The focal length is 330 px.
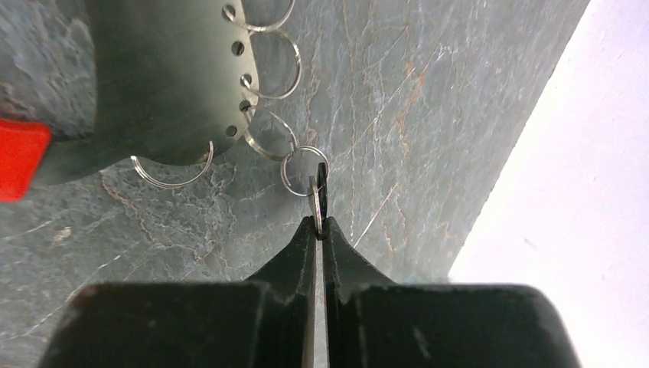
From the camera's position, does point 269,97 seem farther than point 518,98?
No

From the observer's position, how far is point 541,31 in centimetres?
28.6

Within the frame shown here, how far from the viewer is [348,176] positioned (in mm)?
190

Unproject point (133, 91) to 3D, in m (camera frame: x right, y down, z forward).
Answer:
(-0.051, -0.025, 0.089)

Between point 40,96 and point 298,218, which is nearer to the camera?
point 40,96

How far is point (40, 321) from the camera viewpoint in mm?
106

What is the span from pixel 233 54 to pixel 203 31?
0.038ft

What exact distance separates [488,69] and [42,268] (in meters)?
0.283

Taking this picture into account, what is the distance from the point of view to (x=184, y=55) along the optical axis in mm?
92

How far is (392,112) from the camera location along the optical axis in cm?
18.7

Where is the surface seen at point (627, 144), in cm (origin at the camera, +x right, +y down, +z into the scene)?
(35.5, -4.7, 38.2)

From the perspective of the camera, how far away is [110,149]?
0.093m

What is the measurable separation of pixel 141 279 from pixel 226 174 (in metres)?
0.051

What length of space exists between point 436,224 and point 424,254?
0.054 m

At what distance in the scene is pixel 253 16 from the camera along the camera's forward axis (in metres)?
0.102

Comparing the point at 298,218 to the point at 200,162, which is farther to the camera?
the point at 298,218

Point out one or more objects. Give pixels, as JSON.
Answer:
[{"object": "small ring", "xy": [304, 170]}, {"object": "key", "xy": [318, 201]}]

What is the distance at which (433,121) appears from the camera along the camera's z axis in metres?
0.230
